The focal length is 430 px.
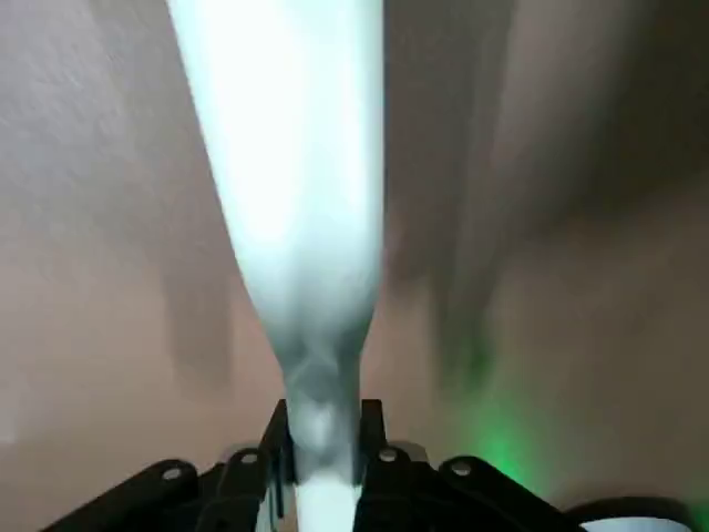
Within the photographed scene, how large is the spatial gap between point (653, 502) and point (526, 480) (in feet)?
0.39

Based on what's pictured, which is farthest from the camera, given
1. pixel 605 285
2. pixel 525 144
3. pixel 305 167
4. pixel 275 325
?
pixel 605 285

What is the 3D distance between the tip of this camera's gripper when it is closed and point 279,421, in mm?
29

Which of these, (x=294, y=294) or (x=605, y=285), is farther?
(x=605, y=285)

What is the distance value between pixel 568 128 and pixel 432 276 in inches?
3.26

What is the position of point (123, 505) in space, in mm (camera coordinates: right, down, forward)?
(-50, 52, 92)

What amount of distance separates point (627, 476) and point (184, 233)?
35.2 centimetres

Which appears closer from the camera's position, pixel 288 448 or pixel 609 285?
pixel 288 448

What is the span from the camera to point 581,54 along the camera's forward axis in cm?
14.6

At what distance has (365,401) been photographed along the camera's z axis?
0.14 m

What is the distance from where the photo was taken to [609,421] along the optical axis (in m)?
0.28

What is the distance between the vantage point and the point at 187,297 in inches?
8.09

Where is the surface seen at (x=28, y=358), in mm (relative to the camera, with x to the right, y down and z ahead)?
(-175, 48, 227)

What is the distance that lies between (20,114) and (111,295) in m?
0.08

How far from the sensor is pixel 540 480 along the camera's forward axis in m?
0.32

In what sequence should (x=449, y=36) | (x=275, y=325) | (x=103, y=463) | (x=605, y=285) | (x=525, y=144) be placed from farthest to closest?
(x=103, y=463), (x=605, y=285), (x=525, y=144), (x=449, y=36), (x=275, y=325)

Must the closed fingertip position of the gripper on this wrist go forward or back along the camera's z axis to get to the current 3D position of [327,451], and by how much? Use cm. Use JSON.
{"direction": "back", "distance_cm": 2.7}

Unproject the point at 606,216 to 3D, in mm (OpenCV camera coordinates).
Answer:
(109, -22, 185)

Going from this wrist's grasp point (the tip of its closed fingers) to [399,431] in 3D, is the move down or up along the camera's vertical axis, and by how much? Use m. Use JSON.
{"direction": "down", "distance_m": 0.051}

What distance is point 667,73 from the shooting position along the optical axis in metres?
0.15

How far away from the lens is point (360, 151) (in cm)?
9.3

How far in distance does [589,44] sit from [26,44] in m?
0.19

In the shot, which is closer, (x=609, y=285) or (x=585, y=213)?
(x=585, y=213)

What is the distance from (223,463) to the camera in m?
0.11

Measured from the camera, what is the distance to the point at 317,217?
9.5 cm

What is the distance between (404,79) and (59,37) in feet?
0.38

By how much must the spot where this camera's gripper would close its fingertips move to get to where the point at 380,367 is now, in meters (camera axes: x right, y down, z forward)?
(0.022, 0.001, 0.083)
